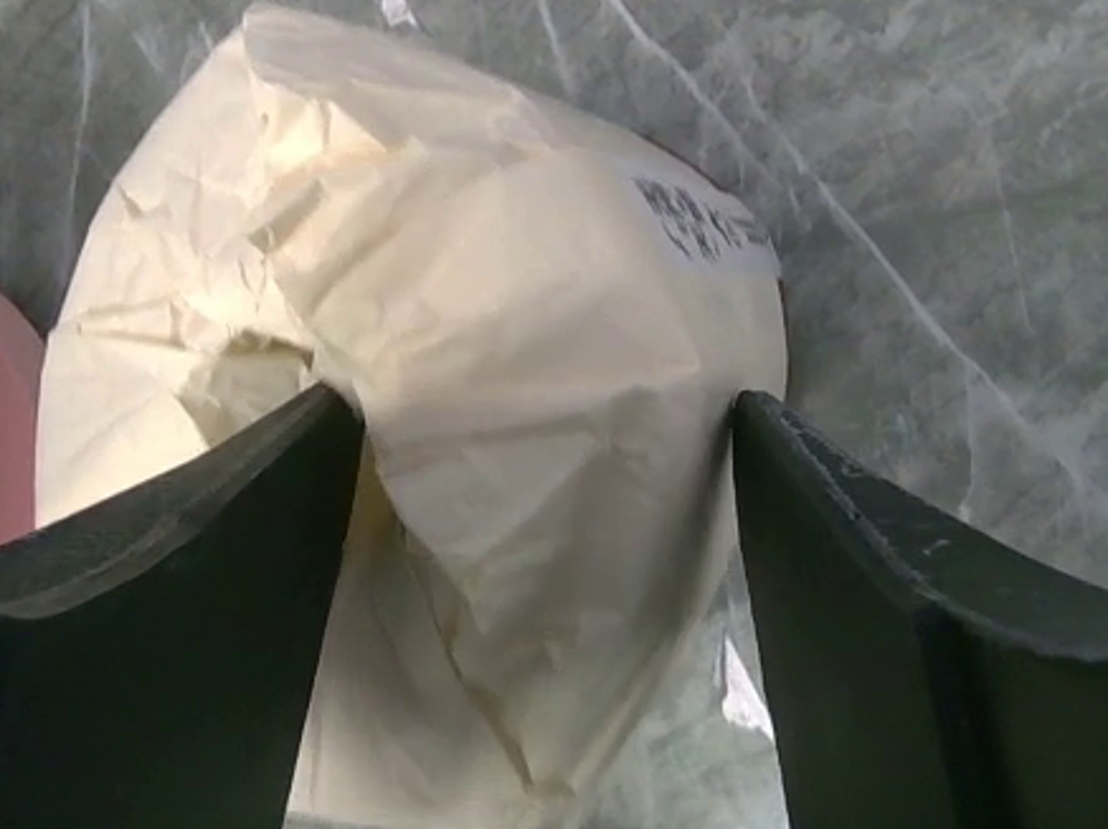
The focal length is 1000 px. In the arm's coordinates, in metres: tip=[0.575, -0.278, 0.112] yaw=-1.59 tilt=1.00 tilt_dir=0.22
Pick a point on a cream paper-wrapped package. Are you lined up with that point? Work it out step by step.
Cream paper-wrapped package: pixel (543, 310)
Where the gripper would land if lowered straight down: (543, 410)
Offset right in the image: about 0.012 m
Offset up in the image: about 0.013 m
Image right, in the arm's axes = (cos(yaw), sin(yaw)) = (cos(-1.59), sin(-1.59)) = (-0.019, -1.000)
Image up, in the arm's axes = (-sin(yaw), cos(yaw)) = (1.000, -0.019)
Move = offset right * image right + offset up * image up = 0.012 * (-0.019, -1.000) + 0.013 * (1.000, -0.019) = (0.013, -0.012) m
New position = tip + move = (0.575, -0.278) + (0.013, -0.012) = (0.588, -0.290) m
Distance to move = sqrt(0.013^2 + (-0.012)^2) = 0.018 m
Lined up (within 0.02 m)? 0.018 < 0.02, so yes
